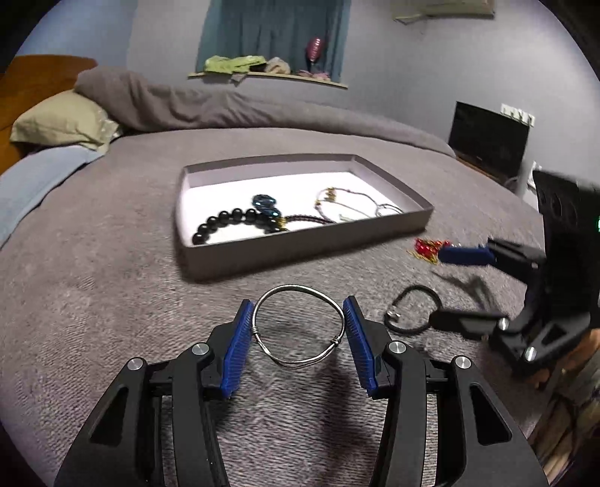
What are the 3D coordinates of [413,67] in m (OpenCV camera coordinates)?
(1.286, -2.045, 1.776)

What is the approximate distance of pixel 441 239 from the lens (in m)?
0.266

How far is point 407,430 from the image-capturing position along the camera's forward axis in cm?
4.1

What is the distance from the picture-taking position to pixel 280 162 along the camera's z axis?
13.53 inches

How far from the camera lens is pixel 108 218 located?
0.717 feet

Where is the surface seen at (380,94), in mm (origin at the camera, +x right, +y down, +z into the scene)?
(949, -1813, 2180)

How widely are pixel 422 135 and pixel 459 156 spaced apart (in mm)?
887

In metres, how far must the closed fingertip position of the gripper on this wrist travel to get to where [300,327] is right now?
0.021

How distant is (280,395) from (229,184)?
28.8 cm

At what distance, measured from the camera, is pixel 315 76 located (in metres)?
2.051

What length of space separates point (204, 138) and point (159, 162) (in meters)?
0.242

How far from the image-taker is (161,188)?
0.975 feet

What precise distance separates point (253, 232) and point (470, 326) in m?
0.206

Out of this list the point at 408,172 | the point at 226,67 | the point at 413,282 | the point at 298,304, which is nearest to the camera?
the point at 298,304

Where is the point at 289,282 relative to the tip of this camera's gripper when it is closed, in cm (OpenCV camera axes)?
(-0.8, -0.8, 4.8)

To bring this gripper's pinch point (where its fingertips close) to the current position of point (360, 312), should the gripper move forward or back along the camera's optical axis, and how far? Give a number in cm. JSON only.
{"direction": "back", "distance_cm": 2.6}

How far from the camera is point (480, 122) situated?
1.191m

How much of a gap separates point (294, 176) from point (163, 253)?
24.1 cm

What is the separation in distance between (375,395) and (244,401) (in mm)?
71

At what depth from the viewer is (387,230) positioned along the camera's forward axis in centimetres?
24.1

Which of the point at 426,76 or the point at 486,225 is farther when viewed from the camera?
the point at 426,76

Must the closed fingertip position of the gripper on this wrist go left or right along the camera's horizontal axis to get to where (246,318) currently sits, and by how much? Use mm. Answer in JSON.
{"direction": "left", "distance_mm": 25}

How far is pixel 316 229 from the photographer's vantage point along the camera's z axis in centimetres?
19.2

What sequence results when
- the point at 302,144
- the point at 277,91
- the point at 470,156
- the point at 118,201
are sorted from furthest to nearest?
the point at 277,91
the point at 470,156
the point at 302,144
the point at 118,201

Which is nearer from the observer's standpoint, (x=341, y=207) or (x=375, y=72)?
(x=341, y=207)

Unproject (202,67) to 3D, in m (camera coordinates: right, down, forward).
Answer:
(-0.906, -1.666, 1.507)

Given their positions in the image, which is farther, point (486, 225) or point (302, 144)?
point (302, 144)
